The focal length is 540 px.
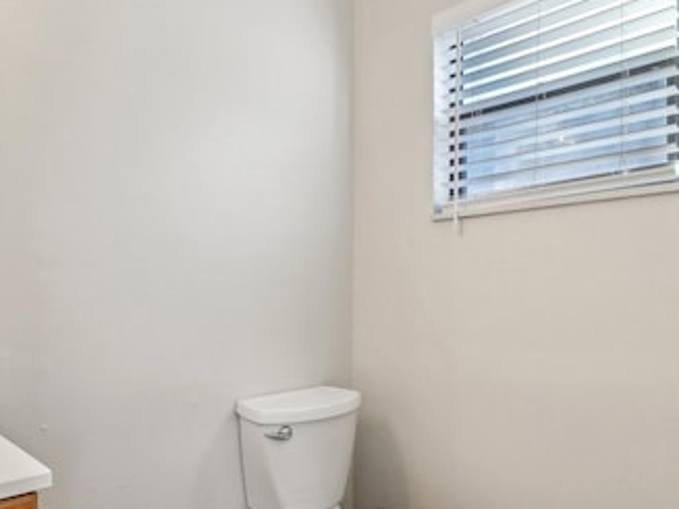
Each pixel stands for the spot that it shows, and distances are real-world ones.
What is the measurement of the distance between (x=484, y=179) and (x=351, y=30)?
31.6 inches

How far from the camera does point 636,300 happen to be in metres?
1.43

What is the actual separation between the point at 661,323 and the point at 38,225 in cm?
150

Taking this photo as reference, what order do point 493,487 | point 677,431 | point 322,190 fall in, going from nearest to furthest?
1. point 677,431
2. point 493,487
3. point 322,190

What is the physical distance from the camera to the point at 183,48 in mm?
1518

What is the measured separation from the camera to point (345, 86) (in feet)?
6.71

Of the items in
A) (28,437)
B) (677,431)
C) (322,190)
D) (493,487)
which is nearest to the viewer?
(28,437)

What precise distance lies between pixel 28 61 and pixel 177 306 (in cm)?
70

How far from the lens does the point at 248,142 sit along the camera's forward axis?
66.0 inches

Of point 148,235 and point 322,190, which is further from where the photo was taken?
point 322,190

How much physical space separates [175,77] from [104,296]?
0.64m

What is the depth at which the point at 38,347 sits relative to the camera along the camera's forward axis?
3.80 ft

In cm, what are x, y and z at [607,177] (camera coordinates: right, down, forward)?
(66, -18, 150)

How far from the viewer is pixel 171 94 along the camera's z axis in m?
1.47

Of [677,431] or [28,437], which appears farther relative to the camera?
[677,431]

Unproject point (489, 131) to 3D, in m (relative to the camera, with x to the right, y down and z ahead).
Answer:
(0.43, -0.36, 1.74)

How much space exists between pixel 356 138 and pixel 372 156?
11 centimetres

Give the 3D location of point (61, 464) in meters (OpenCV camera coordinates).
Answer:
(-0.67, 0.50, 1.17)

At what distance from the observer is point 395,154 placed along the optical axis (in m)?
1.93

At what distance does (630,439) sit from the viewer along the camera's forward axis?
55.8 inches

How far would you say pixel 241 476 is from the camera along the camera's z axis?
5.12ft

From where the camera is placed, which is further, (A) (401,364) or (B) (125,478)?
(A) (401,364)

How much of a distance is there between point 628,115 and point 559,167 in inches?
7.4
